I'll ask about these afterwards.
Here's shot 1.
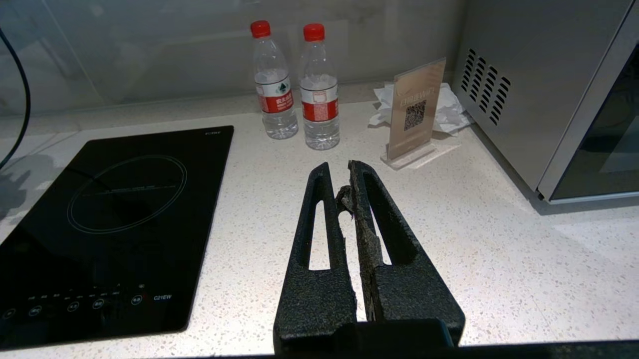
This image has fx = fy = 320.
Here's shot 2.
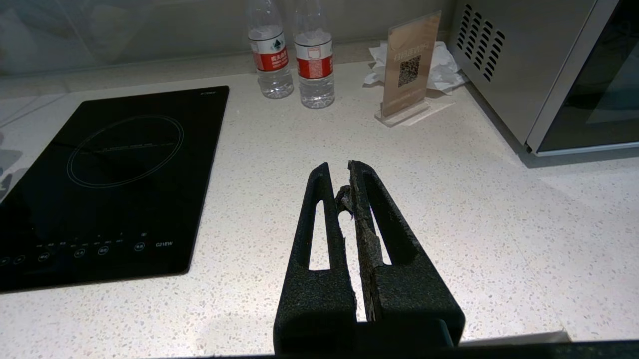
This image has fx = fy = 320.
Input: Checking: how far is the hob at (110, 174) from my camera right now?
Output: 0.507m.
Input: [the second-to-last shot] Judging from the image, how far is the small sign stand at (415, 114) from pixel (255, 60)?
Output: 0.284m.
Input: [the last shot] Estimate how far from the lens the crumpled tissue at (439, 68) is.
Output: 0.615m.
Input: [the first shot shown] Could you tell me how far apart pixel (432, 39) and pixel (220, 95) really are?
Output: 0.461m.
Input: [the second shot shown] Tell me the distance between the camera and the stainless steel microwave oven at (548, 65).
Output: 0.401m.
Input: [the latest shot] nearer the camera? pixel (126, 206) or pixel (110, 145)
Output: Pixel (126, 206).
